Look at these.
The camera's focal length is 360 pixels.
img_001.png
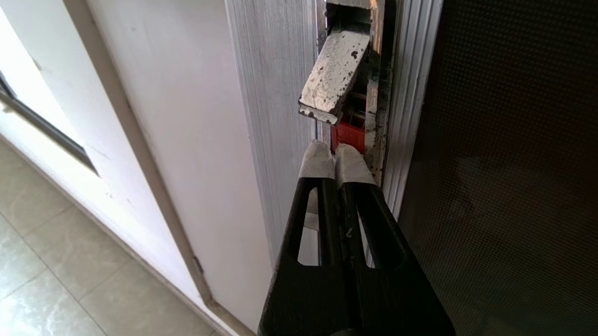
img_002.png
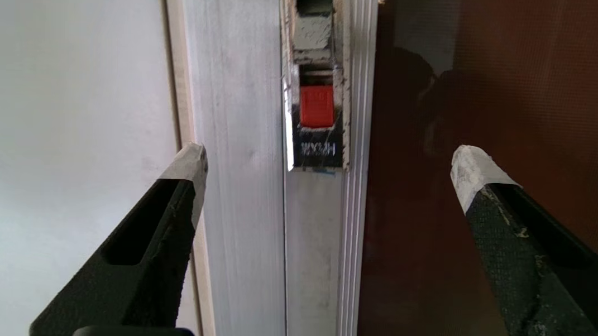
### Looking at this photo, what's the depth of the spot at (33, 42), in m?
0.37 m

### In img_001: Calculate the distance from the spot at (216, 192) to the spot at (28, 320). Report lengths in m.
1.49 m

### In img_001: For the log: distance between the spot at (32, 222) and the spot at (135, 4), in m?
2.00 m

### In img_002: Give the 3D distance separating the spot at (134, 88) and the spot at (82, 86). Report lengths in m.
0.06 m

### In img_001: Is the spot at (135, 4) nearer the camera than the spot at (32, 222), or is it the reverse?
the spot at (135, 4)

